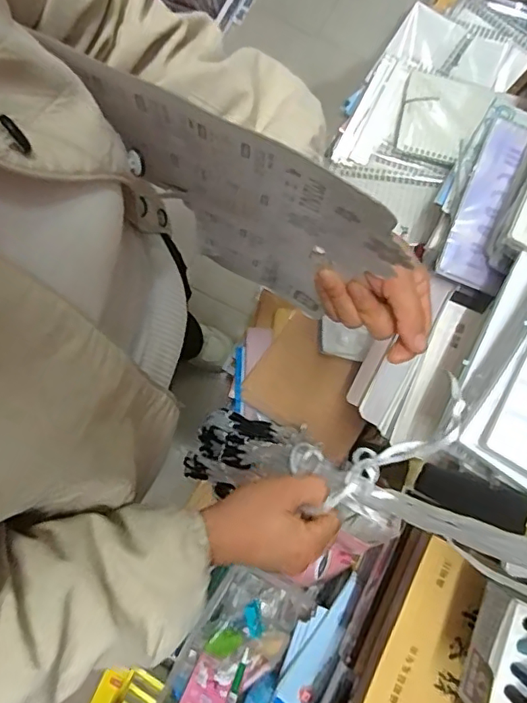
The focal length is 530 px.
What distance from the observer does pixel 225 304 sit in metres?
1.30

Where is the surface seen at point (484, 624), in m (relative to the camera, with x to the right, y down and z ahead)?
(0.172, 0.210, 0.450)

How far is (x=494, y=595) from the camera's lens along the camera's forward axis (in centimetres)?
45.0

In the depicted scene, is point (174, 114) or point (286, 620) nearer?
point (174, 114)

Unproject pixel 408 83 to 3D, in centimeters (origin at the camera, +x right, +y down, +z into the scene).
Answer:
(22.5, -41.7, 79.5)

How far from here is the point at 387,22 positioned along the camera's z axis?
1.44 metres

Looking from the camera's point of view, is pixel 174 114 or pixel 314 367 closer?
pixel 174 114

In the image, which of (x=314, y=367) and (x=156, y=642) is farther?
(x=314, y=367)

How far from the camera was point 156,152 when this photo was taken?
1.068 feet

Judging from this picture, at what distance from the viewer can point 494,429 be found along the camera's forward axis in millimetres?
367

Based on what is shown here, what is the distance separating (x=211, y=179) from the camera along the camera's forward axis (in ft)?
1.07

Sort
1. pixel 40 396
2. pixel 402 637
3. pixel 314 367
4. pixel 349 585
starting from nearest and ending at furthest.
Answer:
1. pixel 40 396
2. pixel 402 637
3. pixel 349 585
4. pixel 314 367

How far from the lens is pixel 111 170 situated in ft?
0.83

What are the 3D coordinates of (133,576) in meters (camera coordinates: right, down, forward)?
(-0.090, 0.152, 0.382)

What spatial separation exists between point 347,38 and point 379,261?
149.2cm

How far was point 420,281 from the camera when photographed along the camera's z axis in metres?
0.38

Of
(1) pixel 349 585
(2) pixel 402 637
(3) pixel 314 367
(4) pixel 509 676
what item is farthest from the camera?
(3) pixel 314 367

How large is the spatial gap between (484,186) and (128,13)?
400 mm

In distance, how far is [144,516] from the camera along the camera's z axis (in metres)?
0.41

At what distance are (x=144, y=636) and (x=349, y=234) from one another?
0.31m

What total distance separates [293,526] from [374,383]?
0.22 meters

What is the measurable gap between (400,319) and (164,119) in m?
0.20

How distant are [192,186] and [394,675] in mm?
493
